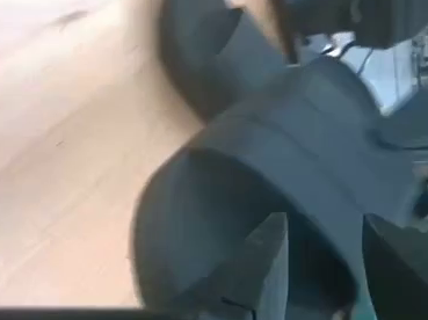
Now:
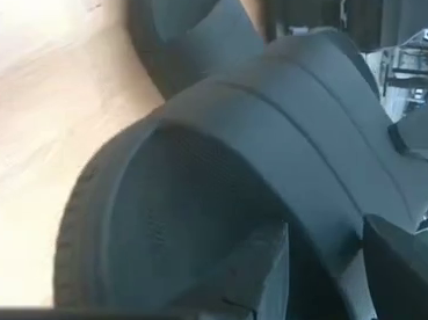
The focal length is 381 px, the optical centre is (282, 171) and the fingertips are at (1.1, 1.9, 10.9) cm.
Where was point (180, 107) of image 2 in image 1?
[206, 139]
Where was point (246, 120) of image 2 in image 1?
[257, 142]
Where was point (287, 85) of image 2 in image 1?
[287, 110]
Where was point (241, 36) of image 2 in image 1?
[263, 54]
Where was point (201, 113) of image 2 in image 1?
[223, 142]
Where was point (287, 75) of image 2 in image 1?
[287, 102]
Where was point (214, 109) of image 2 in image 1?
[233, 138]
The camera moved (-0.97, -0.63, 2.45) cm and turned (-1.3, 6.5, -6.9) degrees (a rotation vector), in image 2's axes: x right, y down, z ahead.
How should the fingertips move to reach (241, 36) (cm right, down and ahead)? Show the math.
In image 1: (263, 54)
Lens distortion: small
Corrected for the turn = (263, 54) rotated by (1.3, -6.5, 6.9) degrees = (234, 39)
Parallax in x = 234 - 241 = -7 px, too small to triangulate
Estimated depth ≈ 29.9 cm
Right of the camera = (x - centre x) * depth / focal length = (241 - 282) * 29.9 / 381 = -3.2 cm
Down from the camera = (y - centre y) * depth / focal length = (36 - 171) * 29.9 / 381 = -10.6 cm
Offset = (right, down, depth) - fingertips = (-3.2, -10.6, 29.9) - (1.1, 1.9, 10.9) = (-4.3, -12.5, 19.0) cm
Would the fingertips close on that exact spot? no
